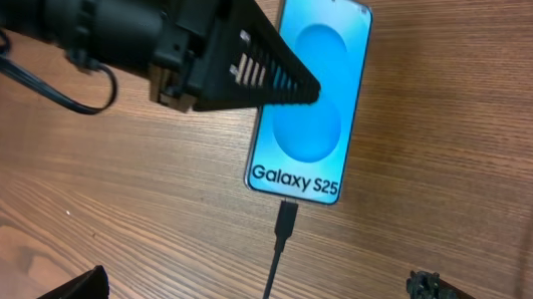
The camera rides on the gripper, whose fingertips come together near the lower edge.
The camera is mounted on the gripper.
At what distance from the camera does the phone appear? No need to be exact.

Close to 22 centimetres.

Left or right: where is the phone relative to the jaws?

right

